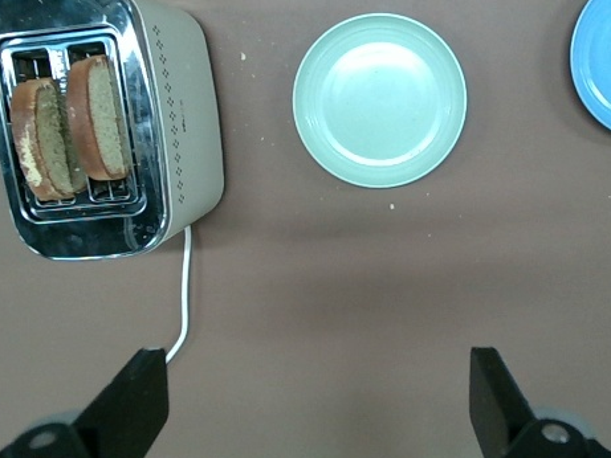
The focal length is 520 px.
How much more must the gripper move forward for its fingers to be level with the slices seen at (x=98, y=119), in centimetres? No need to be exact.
26 centimetres.
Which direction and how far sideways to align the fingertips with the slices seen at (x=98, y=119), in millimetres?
199 millimetres left.
